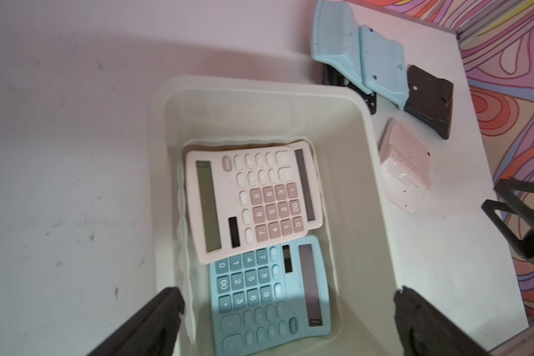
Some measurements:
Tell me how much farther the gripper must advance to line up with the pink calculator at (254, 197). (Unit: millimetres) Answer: Approximately 175 mm.
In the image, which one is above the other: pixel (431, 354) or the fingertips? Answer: In the image, the fingertips are above pixel (431, 354).
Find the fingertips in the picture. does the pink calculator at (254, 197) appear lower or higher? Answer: The pink calculator at (254, 197) is higher in the picture.
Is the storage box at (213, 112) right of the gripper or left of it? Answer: Confirmed: left.
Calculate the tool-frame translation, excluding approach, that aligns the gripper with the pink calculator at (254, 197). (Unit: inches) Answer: It's 1.5 in left and 2.5 in down in the gripper's frame.
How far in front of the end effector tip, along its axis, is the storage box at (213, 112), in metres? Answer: About 0.160 m.
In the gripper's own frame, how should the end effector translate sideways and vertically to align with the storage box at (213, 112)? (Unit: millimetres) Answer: To line the gripper up with the storage box at (213, 112) in its own frame, it should move 70 mm left and 36 mm up.
